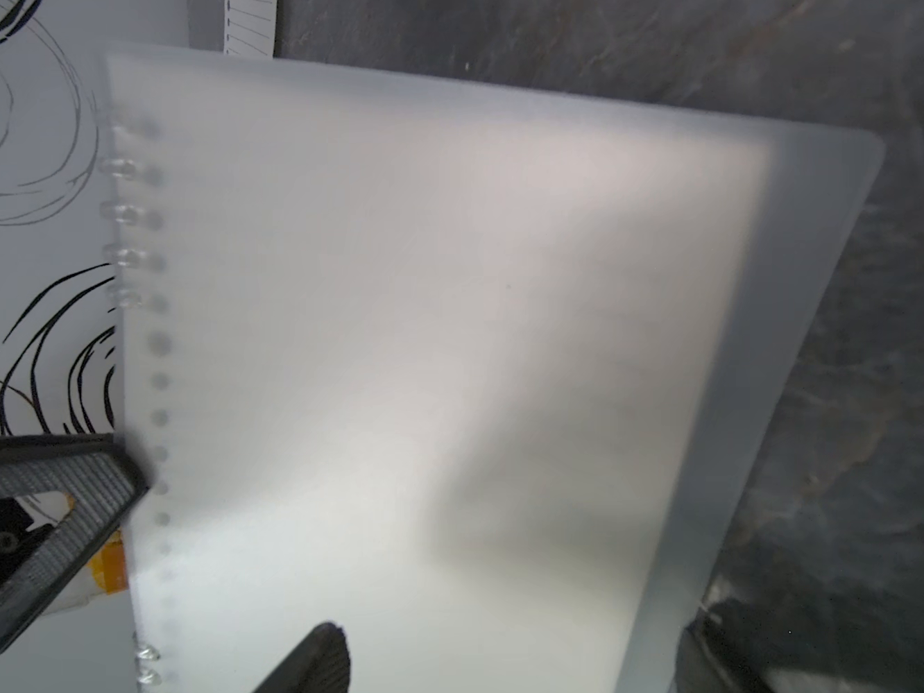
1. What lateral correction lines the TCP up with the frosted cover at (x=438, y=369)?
Left by 1.7 cm
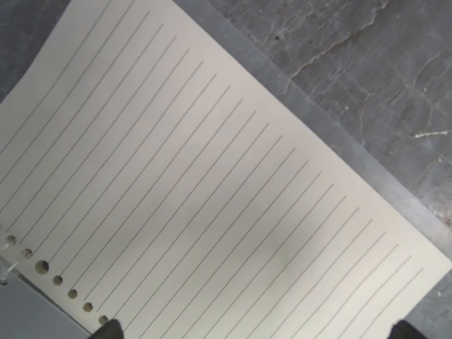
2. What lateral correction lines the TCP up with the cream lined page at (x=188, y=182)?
Left by 3.4 cm
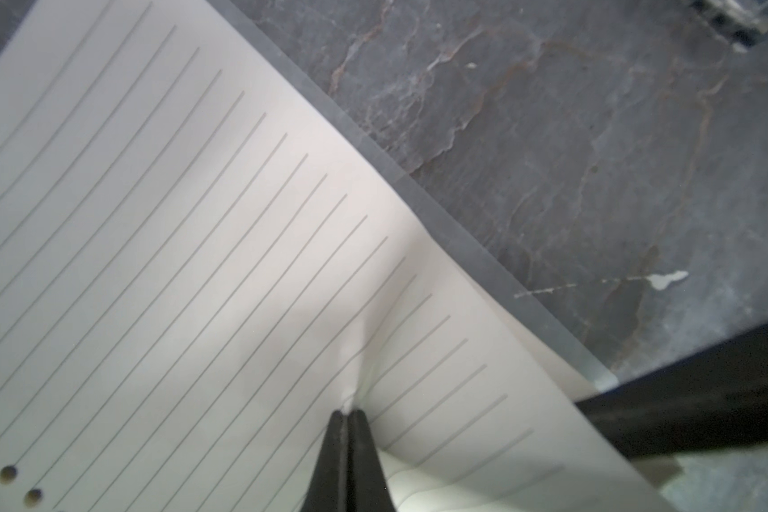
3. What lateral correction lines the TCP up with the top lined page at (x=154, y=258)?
Left by 5.8 cm
